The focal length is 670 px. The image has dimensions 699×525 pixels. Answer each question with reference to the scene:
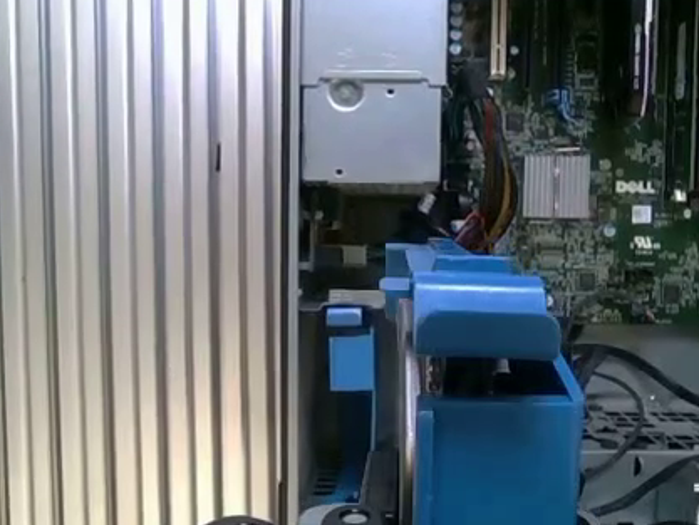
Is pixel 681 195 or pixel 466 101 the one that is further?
pixel 681 195

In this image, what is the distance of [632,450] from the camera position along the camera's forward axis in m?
0.37

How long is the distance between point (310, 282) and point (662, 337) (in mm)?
268

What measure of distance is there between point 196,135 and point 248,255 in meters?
0.09

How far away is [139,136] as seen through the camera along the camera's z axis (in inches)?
18.26

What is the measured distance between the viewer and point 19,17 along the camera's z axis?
0.46 m

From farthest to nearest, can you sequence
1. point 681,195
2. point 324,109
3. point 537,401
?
1. point 681,195
2. point 324,109
3. point 537,401

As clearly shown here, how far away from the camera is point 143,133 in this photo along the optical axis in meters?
0.46

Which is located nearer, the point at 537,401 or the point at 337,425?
the point at 537,401

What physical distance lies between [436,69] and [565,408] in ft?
0.76

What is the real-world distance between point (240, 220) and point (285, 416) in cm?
19.5

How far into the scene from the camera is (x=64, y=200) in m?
0.47

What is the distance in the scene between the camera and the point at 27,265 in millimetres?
468

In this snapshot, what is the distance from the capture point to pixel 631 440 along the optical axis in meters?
0.38

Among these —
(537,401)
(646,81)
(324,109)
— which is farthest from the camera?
(646,81)

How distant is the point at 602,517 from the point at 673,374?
0.14 metres

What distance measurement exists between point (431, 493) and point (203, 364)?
1.297ft

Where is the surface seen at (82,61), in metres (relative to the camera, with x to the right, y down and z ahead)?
(-0.181, -0.137, 0.462)

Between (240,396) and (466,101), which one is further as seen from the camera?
(240,396)

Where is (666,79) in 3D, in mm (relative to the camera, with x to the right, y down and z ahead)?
(207, -119, 423)

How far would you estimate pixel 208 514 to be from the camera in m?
0.47

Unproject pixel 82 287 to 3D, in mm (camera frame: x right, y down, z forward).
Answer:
(-185, 18, 470)

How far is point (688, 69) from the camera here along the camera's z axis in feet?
1.34
